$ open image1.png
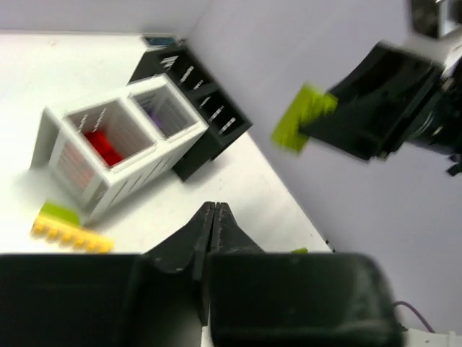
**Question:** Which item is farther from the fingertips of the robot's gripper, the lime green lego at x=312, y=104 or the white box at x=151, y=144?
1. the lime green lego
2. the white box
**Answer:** 2

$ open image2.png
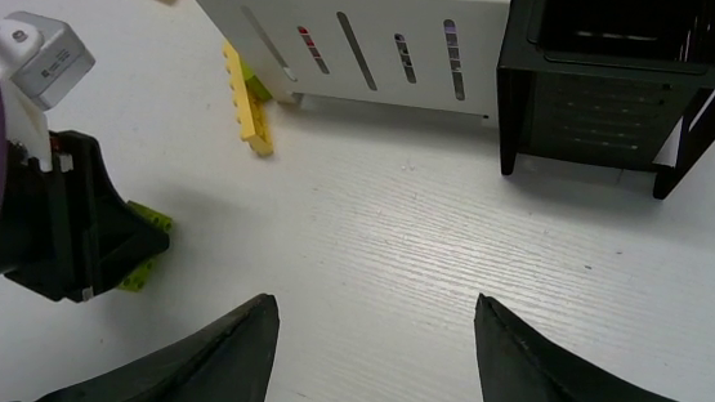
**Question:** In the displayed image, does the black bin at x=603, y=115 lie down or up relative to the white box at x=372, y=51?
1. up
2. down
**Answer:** 2

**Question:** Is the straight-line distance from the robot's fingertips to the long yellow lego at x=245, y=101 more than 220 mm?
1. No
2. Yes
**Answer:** 2

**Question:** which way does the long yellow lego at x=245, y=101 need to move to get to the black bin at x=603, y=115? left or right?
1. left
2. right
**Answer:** 2

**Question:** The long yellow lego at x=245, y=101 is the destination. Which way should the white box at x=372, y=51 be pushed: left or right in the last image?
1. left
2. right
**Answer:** 1

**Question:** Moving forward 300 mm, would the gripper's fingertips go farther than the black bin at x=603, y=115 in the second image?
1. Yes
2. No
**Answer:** 1

